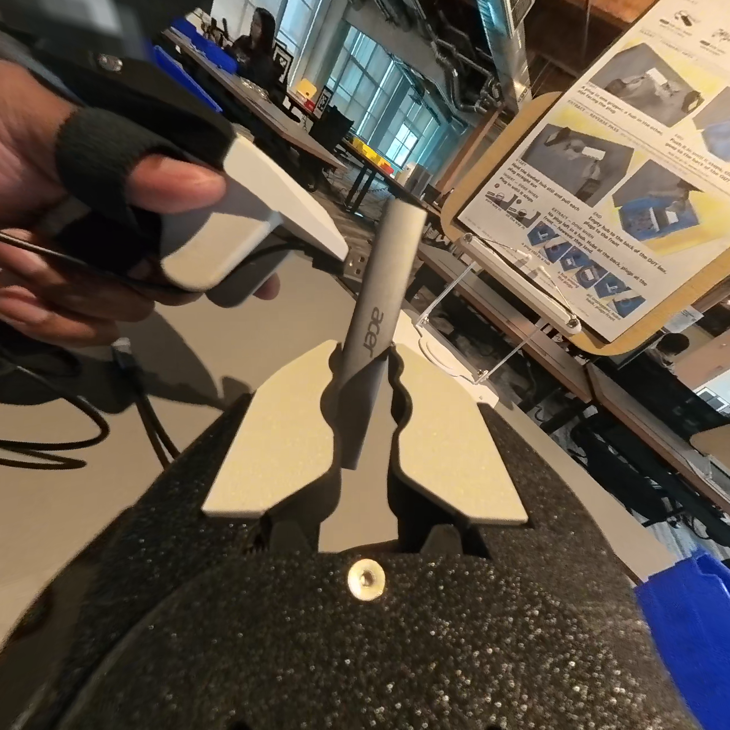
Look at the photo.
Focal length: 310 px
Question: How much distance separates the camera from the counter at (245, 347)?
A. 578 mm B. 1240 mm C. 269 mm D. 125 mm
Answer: C

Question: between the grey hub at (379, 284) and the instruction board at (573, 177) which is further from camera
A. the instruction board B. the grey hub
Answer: A

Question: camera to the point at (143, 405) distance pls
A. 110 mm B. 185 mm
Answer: B

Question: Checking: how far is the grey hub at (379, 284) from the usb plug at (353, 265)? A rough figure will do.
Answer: 17 mm

